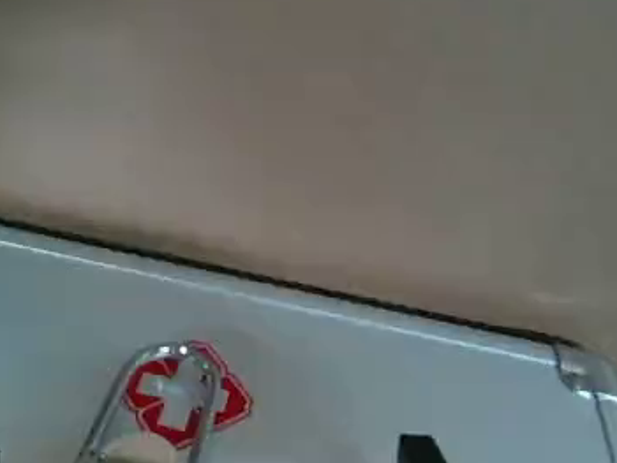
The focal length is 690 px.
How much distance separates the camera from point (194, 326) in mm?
192

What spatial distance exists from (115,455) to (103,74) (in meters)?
0.101

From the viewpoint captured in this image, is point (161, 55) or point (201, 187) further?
point (201, 187)

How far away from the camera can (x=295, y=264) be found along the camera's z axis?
0.215m

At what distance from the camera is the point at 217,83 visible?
0.181m

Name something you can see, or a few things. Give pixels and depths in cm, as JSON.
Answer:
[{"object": "red cross", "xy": [184, 391], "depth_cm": 16.9}]

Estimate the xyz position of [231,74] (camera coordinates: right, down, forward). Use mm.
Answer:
(-20, -42, 179)

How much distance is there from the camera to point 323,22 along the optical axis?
0.552 ft

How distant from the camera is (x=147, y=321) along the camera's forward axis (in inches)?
7.49

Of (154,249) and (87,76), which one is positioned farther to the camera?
(154,249)

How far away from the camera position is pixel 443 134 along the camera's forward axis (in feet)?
0.599

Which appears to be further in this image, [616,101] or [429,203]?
[429,203]

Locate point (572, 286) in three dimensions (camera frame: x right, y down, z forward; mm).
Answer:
(76, 16, 206)

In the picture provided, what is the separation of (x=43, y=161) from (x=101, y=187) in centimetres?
2.0

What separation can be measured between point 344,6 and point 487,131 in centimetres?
4.9

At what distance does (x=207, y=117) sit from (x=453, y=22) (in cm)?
6.9

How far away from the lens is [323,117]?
18.4 cm

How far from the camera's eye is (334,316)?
207 millimetres
